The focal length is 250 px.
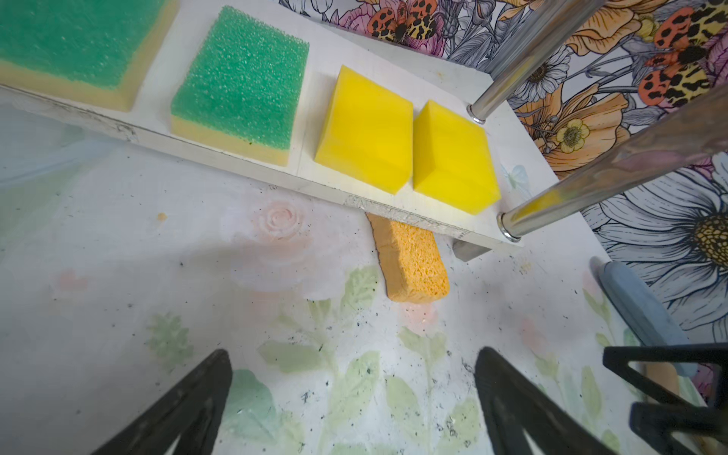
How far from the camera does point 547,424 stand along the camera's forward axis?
0.062 m

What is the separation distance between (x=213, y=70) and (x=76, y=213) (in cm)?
13.0

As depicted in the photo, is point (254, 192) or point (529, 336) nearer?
point (254, 192)

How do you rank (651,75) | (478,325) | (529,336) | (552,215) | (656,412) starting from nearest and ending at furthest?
(656,412) < (552,215) < (478,325) < (529,336) < (651,75)

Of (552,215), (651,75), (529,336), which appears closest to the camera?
(552,215)

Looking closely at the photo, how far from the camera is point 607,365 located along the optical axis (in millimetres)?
212

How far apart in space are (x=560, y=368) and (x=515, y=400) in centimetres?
30.8

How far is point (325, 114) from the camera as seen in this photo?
0.714 feet

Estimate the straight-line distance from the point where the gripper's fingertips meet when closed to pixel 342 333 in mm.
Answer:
121

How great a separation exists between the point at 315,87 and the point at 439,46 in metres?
0.480

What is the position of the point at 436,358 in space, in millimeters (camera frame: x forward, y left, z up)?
(233, -74, -119)

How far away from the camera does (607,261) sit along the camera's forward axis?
0.453 m

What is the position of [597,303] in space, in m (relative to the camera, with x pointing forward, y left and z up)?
(0.381, -0.361, -0.118)

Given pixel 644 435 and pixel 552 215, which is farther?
pixel 552 215

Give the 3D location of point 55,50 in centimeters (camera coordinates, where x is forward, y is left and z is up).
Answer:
(12.8, 15.0, 7.9)

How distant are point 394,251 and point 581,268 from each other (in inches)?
14.52

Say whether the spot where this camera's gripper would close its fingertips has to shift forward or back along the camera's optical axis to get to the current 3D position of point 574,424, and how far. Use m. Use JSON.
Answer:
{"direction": "back", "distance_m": 0.033}

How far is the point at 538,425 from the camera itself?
65 mm

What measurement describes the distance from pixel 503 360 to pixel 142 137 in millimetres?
210

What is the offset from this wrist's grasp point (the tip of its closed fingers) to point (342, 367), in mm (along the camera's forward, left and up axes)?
(103, 9, -56)

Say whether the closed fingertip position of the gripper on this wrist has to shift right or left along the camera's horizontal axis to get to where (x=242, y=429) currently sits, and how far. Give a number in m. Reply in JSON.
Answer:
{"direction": "left", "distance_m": 0.069}

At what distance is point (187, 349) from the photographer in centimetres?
16.4

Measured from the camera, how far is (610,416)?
11.41 inches

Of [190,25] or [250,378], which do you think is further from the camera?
[190,25]

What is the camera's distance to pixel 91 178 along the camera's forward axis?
185mm

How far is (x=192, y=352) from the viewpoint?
165mm

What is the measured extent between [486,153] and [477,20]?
0.477m
